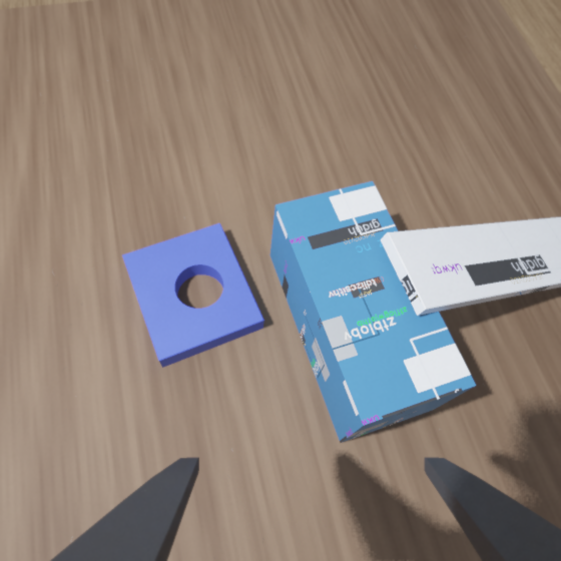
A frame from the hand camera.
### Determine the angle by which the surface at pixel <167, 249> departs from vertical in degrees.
About 90 deg.

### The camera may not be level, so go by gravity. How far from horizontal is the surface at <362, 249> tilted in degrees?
About 0 deg.

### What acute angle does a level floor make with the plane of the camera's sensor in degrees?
About 26 deg.

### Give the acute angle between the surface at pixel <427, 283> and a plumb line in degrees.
About 72 deg.

